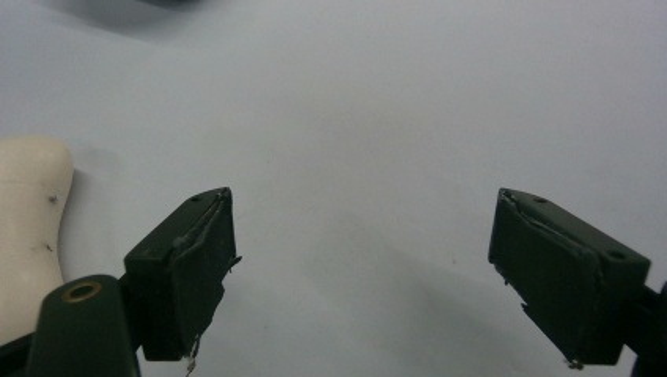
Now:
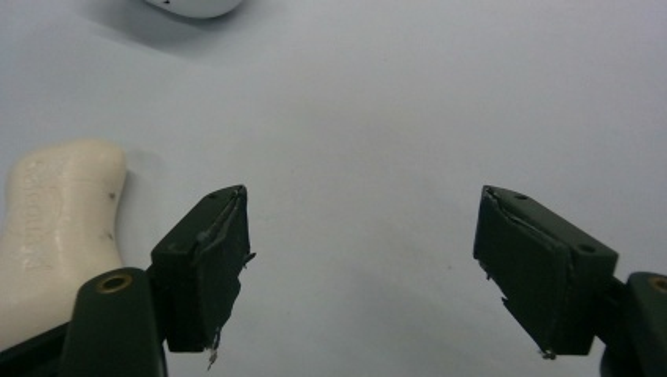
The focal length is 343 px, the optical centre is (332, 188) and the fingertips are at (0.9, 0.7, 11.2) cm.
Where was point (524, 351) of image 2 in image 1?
[547, 359]
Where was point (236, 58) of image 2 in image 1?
[207, 40]
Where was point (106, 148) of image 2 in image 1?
[46, 145]
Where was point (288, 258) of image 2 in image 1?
[267, 260]
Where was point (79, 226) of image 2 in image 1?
[10, 236]
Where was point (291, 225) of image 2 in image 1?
[270, 224]
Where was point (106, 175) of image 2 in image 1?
[44, 175]
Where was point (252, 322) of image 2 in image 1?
[227, 328]
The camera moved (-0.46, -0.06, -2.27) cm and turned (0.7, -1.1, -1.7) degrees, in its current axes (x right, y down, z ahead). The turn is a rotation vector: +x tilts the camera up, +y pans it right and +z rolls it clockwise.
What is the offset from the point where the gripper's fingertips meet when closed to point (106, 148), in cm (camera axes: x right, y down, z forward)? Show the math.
Same point in image 1: (46, 145)
Lens distortion: small
Corrected for the turn = (46, 145) rotated by (-0.7, 1.1, 1.7) degrees = (59, 142)
Disparity in x = 59 - 106 = -47 px
Pixels from centre = 59 - 332 = -273 px
Depth = (focal length × move right - pixels from centre × move ahead) / disparity = (343 × (-0.46) - (-273) × (-2.27)) / (-47) = (-157.78 - 619.71) / (-47) = -777.49 / (-47) = 16.5 cm
Right of the camera ≈ -11.0 cm
Down from the camera ≈ -1.9 cm
From the fingertips = (right, down, depth) - fingertips = (-11.0, -1.9, 16.5) - (0.9, 0.7, 11.2) = (-11.9, -2.6, 5.3) cm
Between the fingers? no
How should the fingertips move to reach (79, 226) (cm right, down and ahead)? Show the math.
Same point in image 1: (10, 236)
Lens distortion: small
Corrected for the turn = (10, 236) rotated by (-0.7, 1.1, 1.7) degrees = (20, 230)
Disparity in x = 20 - 79 = -59 px
Pixels from centre = 20 - 332 = -312 px
Depth = (focal length × move right - pixels from centre × move ahead) / disparity = (343 × (-0.46) - (-312) × (-2.27)) / (-59) = (-157.78 - 708.24) / (-59) = -866.02 / (-59) = 14.7 cm
Right of the camera ≈ -11.0 cm
Down from the camera ≈ 1.7 cm
From the fingertips = (right, down, depth) - fingertips = (-11.0, 1.7, 14.7) - (0.9, 0.7, 11.2) = (-11.9, 1.0, 3.5) cm
Between the fingers? no
